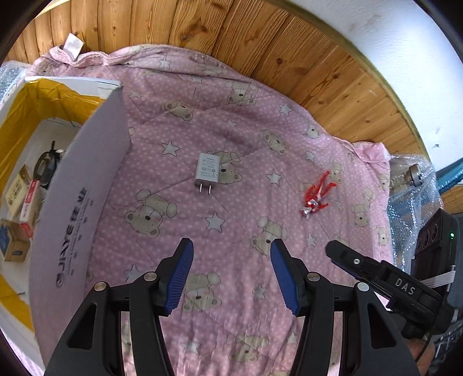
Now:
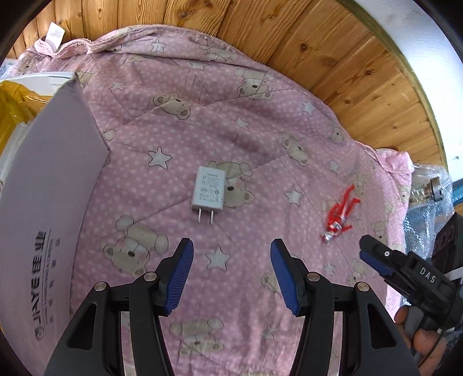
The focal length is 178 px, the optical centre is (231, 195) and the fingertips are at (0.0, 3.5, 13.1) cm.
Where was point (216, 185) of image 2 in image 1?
[213, 166]
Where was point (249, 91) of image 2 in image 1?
[236, 99]
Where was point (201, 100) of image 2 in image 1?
[200, 106]
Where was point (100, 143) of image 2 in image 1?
[127, 137]
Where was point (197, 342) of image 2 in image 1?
[198, 297]
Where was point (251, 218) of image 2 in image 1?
[240, 192]
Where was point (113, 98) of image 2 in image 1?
[132, 103]
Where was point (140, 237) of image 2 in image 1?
[155, 205]
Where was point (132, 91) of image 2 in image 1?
[147, 99]
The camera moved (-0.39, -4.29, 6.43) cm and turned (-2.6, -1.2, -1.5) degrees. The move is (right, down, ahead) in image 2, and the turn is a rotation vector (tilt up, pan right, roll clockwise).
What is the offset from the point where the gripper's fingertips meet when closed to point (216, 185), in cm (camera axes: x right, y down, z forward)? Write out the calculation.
In image 1: (213, 166)
Lens distortion: small
Corrected for the turn = (213, 166) rotated by (2.6, 1.2, 1.5) degrees = (217, 157)
Shift in y = 157 - 185 = -28 px
Pixels from centre = 157 - 195 = -38 px
Depth = (focal length * move down - pixels from centre * move ahead) / shift = (178 * (-4.29) - (-38) * 6.43) / (-28) = (-763.62 - (-244.34)) / (-28) = -519.28 / (-28) = 18.5 cm
Right of the camera = (x - centre x) * depth / focal length = (216 - 231) * 18.5 / 178 = -1.6 cm
Down from the camera = (y - centre y) * depth / focal length = (185 - 195) * 18.5 / 178 = -1.0 cm
From the fingertips = (right, down, depth) - fingertips = (-1.6, -1.0, 18.5) - (0.0, 3.5, 13.1) = (-1.6, -4.5, 5.4) cm
Between the fingers? no
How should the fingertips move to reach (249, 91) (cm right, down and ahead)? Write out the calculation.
In image 1: (236, 99)
Lens distortion: too large to triangulate
Depth ~ 22.0 cm
Right of the camera ~ 2.5 cm
Down from the camera ~ -14.7 cm
From the fingertips = (right, down, depth) - fingertips = (2.5, -14.7, 22.0) - (0.0, 3.5, 13.1) = (2.5, -18.2, 8.9) cm
Between the fingers? no
